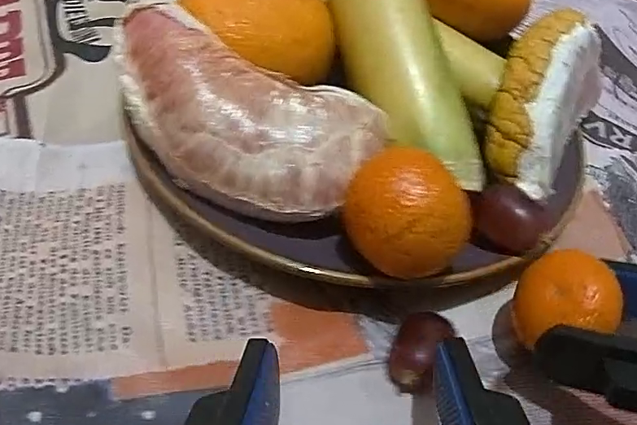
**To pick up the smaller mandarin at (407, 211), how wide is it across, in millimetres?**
36 mm.

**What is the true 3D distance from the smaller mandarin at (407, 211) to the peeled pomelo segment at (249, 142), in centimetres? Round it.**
5 cm.

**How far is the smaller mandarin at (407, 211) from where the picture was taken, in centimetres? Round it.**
13 cm.

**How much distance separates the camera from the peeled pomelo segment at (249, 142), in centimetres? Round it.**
14 cm.

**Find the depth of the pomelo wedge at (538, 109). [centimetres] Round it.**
16 cm.

